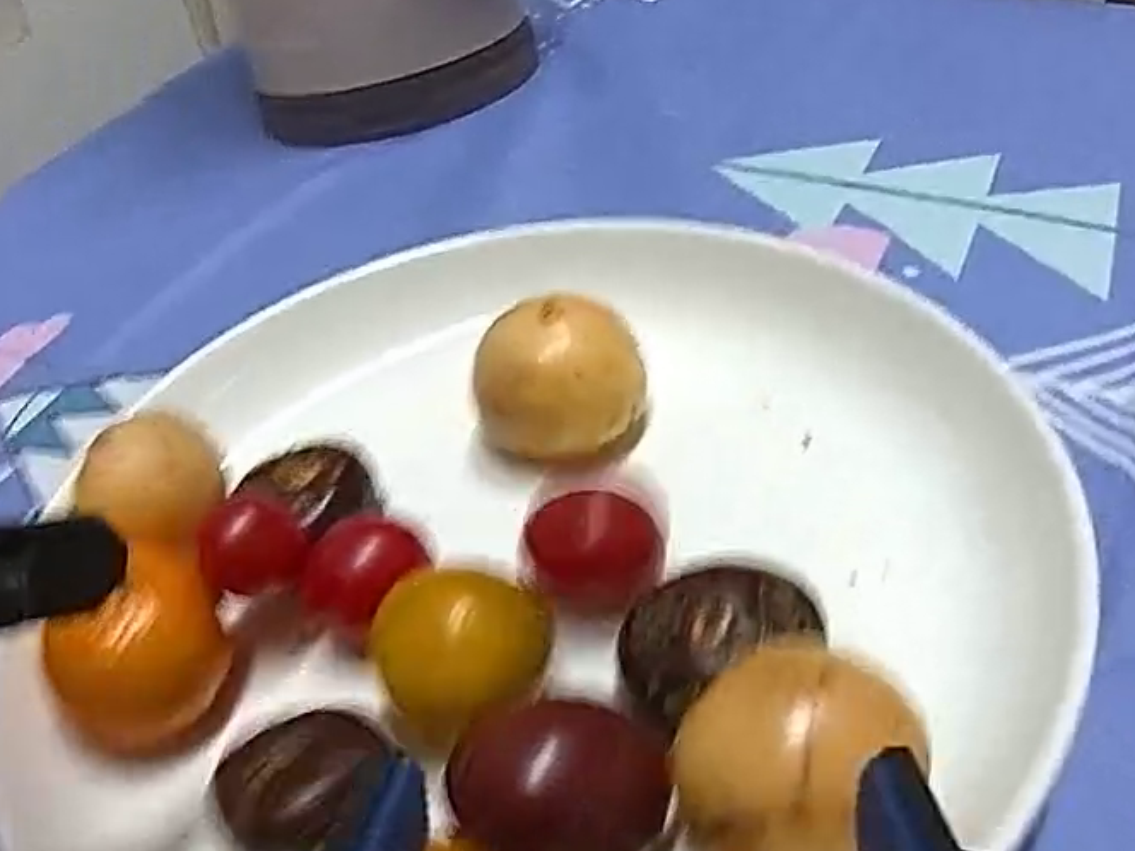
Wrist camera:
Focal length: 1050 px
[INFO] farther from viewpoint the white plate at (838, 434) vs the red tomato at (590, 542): white plate
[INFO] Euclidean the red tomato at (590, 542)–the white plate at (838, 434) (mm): 85
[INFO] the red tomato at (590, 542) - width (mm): 31
